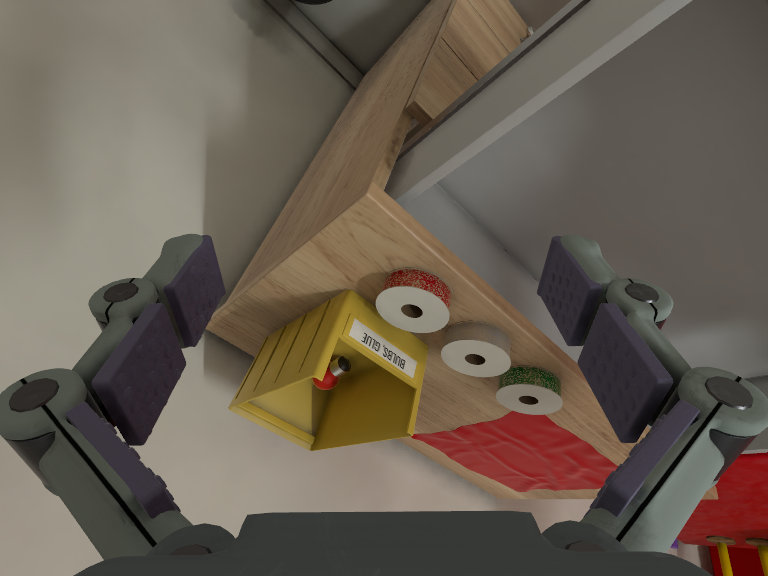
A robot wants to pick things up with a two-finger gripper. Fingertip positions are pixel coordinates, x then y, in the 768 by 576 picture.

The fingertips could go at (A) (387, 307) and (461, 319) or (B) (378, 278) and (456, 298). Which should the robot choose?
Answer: B

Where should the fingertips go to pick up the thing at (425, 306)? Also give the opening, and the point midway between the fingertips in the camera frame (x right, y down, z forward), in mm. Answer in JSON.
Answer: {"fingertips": [[377, 290], [454, 306]], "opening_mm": 90, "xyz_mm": [36, 12, 489]}

